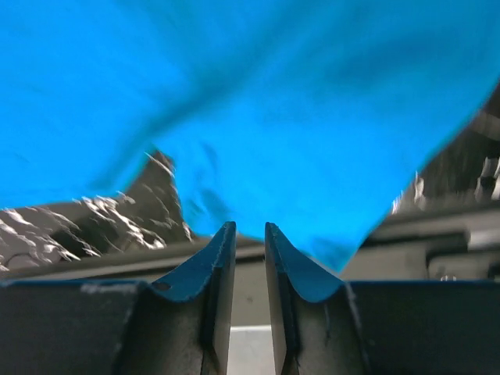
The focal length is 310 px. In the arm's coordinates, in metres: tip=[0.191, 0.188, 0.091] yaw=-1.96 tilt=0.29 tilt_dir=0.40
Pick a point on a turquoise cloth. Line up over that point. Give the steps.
Turquoise cloth: at (295, 112)
Spot straight below the gripper: (274, 146)
Error right in the picture ~ 0.012 m
Error up in the picture ~ 0.026 m
Picture right, in the arm's axes = (cos(yaw), sin(yaw)) = (cos(-1.96), sin(-1.96)) = (-0.379, -0.925)
Picture up, in the arm's axes = (-sin(yaw), cos(yaw)) = (0.925, -0.379)
Move = error right * picture right + error up * picture up = 0.012 * (-0.379, -0.925) + 0.026 * (0.925, -0.379) = (0.020, -0.021) m
Goal = tip + move = (0.191, 0.188) + (0.020, -0.021) = (0.211, 0.167) m
Length of the move = sqrt(0.020**2 + (-0.021)**2) = 0.029 m
Lined up already (within 0.02 m)? 0.029 >= 0.02, so no
